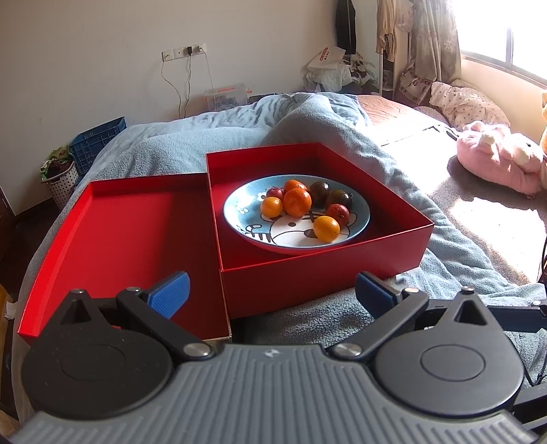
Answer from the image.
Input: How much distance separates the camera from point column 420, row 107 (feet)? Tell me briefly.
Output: Estimated at 5.2 ft.
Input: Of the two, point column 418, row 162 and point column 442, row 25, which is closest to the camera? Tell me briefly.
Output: Point column 418, row 162, I think.
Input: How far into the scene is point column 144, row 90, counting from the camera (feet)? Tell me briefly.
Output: It's roughly 5.4 ft from the lens.
